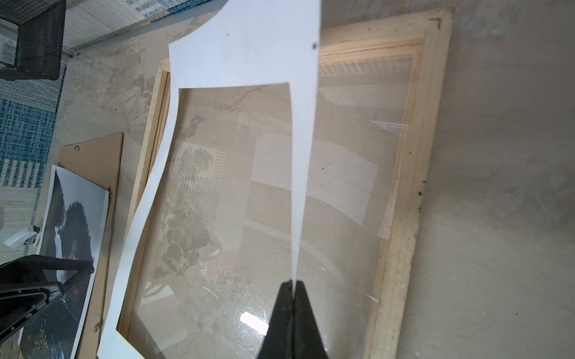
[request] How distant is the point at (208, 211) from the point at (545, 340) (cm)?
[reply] 26.9 centimeters.
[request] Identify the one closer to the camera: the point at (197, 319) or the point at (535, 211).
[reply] The point at (535, 211).
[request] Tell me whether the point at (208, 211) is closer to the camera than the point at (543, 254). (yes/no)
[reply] No.
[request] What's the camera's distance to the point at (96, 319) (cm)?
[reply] 35.3 centimeters.
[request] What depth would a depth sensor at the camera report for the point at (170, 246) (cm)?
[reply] 27.8 centimeters.
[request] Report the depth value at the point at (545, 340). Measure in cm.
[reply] 11.3 centimeters.
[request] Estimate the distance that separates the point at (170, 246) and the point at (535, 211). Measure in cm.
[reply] 33.5 centimeters.
